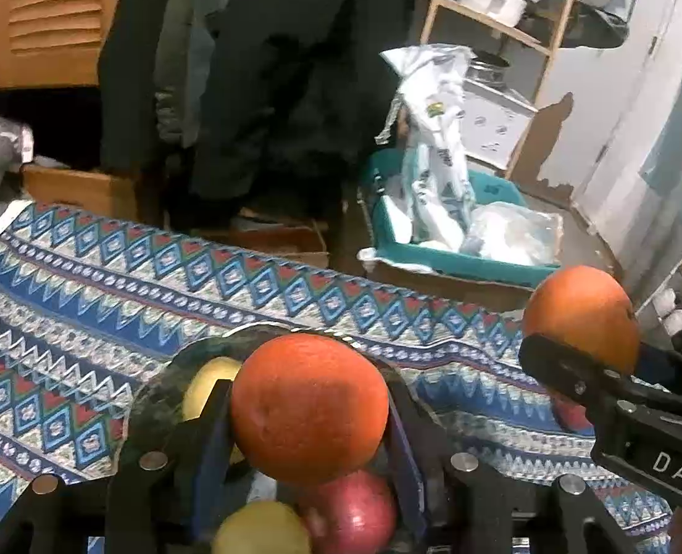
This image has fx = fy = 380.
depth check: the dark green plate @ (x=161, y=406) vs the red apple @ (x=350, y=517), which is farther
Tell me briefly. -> The dark green plate is the more distant one.
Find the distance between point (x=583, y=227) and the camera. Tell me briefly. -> Maybe 168.8 cm.
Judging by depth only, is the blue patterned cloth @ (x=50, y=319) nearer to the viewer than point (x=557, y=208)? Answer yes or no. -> Yes
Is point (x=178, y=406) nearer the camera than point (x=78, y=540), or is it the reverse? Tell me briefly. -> Closer: point (x=78, y=540)
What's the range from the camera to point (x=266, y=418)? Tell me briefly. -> The depth is 9.2 cm.
